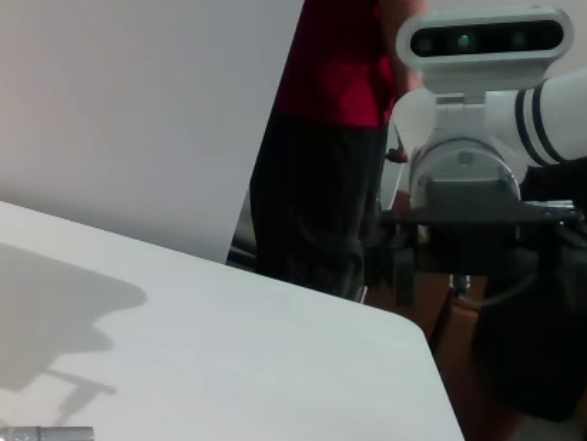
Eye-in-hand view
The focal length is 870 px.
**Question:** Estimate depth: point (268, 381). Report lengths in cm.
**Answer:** 64.3 cm

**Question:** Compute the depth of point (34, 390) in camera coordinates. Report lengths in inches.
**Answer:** 21.0 in

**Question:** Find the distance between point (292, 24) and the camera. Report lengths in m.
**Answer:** 0.820 m

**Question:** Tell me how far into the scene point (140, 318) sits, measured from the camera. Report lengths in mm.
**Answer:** 675 mm

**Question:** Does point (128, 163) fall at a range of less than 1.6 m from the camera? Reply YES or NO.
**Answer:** YES

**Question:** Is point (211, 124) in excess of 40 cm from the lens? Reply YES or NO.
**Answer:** YES

